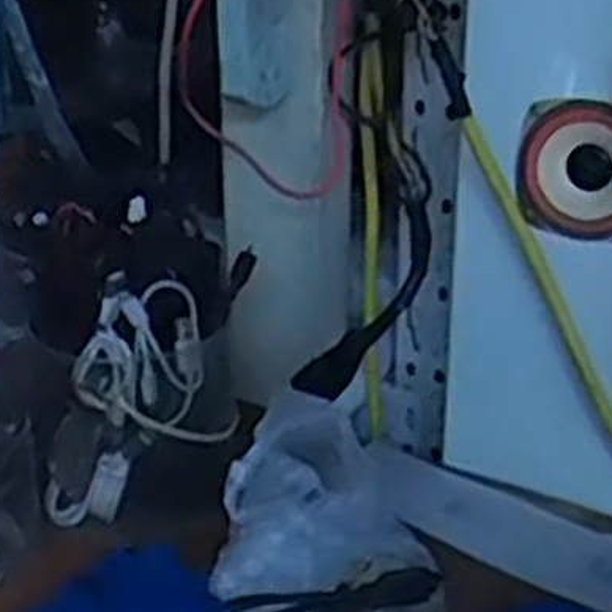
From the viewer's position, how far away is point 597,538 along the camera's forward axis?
706 millimetres

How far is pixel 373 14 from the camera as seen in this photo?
75.4 centimetres

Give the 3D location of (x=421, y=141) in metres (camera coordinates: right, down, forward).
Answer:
(0.072, -0.102, 0.795)

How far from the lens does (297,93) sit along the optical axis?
783mm

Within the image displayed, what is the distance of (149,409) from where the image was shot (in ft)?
2.223

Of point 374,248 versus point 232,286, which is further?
point 374,248

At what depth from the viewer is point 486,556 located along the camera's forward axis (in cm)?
70.5

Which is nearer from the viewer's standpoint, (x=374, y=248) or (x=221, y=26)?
(x=221, y=26)

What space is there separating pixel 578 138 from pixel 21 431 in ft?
1.106

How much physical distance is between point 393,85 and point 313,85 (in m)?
0.050

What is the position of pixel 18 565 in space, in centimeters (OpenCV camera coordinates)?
(-16.1, 14.5, 68.6)

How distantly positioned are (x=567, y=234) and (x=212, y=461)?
23.8 centimetres

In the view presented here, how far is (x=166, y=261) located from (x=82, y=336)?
0.211ft

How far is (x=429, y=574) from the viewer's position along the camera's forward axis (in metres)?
0.647

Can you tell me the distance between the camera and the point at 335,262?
0.840 m

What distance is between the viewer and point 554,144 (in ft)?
2.292

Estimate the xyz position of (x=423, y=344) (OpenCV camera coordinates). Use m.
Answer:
(0.078, 0.026, 0.839)

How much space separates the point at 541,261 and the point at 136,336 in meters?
0.233

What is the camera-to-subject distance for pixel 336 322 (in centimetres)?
86.8

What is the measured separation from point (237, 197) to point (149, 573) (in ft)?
1.010
